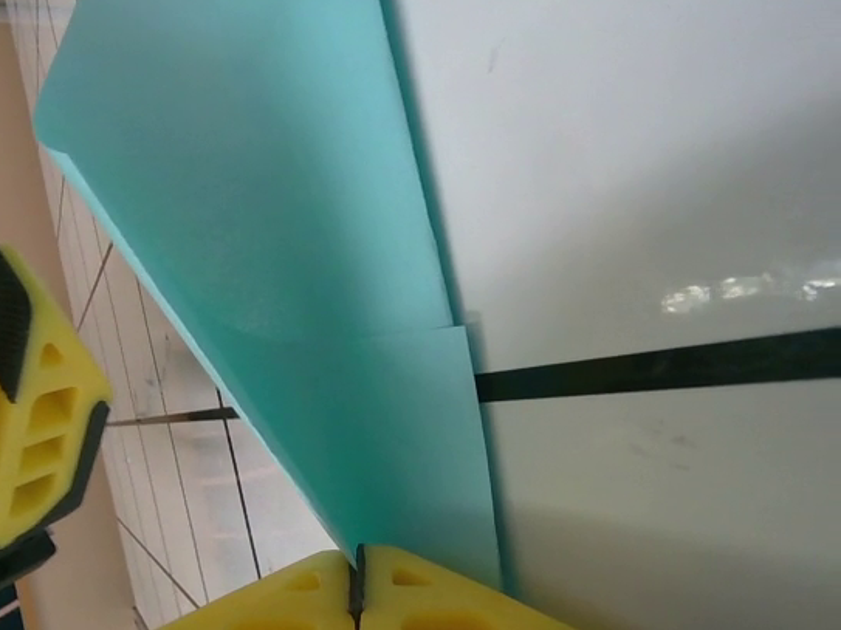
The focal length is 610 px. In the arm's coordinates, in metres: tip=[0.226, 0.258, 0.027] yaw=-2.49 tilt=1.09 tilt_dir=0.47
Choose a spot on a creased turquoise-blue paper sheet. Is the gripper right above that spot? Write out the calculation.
Creased turquoise-blue paper sheet: at (223, 118)
Going straight down, the gripper lands at: (446, 551)
Error right in the picture ≈ -0.010 m
Error up in the picture ≈ 0.067 m
Picture right, in the arm's axes = (cos(yaw), sin(yaw)) = (cos(-2.49), sin(-2.49)) = (-0.795, -0.606)
Picture up, in the arm's axes = (-sin(yaw), cos(yaw)) = (0.606, -0.795)
Move = error right × picture right + error up × picture up = -0.010 × (-0.795, -0.606) + 0.067 × (0.606, -0.795) = (0.049, -0.047) m
Goal = tip + move = (0.226, 0.258) + (0.049, -0.047) = (0.275, 0.211) m
Distance to move = √(0.049² + (-0.047)²) = 0.068 m
Lined up (within 0.02 m)? 0.068 ≥ 0.02, so no
